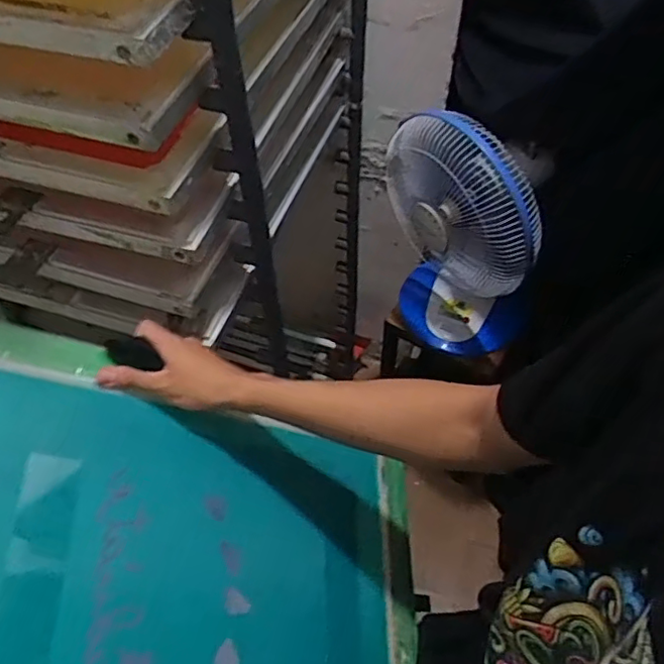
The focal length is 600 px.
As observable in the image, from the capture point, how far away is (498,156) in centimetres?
90.9

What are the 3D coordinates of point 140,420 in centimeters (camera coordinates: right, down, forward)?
(-18.8, 8.7, 58.6)

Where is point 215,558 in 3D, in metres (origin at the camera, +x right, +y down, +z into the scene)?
(-0.110, 0.215, 0.566)

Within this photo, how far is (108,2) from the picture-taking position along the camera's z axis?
1.982 feet

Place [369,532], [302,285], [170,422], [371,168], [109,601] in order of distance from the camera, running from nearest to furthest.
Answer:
[109,601]
[170,422]
[369,532]
[371,168]
[302,285]

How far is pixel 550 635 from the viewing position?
389 mm

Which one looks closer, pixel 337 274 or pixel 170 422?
pixel 170 422

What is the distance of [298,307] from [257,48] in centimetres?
72.1

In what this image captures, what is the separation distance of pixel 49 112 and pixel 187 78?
0.446 feet

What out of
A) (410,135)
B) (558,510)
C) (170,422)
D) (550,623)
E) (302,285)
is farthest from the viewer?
(302,285)

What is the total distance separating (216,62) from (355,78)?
1.964ft

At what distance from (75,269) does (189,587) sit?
0.43m

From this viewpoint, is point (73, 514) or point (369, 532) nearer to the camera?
point (73, 514)

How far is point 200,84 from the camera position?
62.4 cm

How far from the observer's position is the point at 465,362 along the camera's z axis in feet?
4.25

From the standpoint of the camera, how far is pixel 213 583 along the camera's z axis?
0.56m

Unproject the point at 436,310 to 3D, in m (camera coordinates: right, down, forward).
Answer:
(0.229, -0.047, 1.306)

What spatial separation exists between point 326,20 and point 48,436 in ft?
2.78

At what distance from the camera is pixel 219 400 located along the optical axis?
1.906 ft

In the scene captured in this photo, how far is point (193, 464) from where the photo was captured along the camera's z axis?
594mm

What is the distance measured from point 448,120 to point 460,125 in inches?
0.92

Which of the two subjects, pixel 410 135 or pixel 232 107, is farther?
pixel 410 135

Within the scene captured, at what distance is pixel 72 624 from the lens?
1.576 ft
